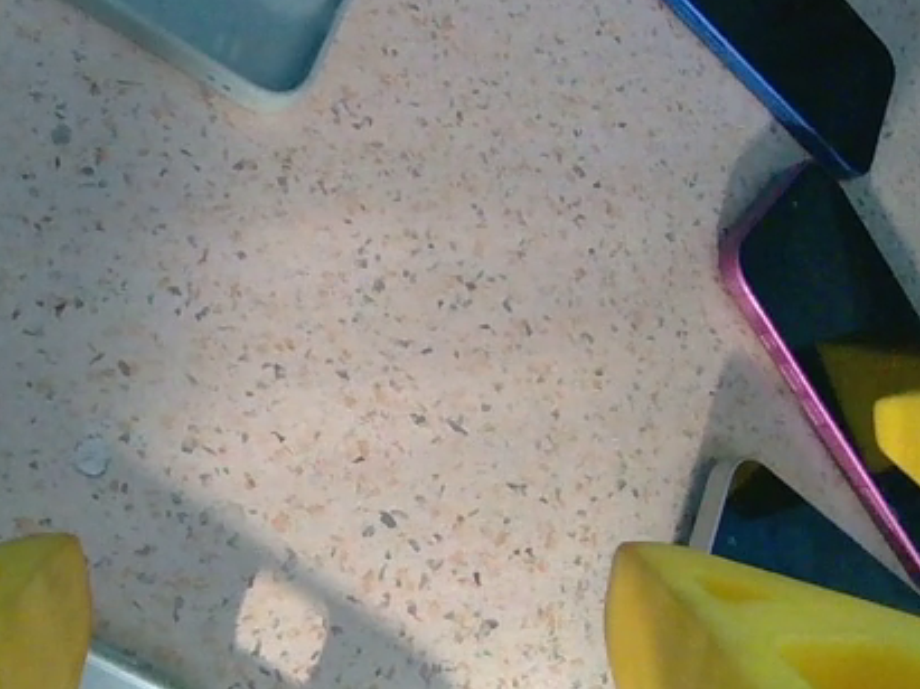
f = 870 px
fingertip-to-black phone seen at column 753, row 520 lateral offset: Right 4.7 inches
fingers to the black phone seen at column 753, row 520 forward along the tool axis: 5.0 inches
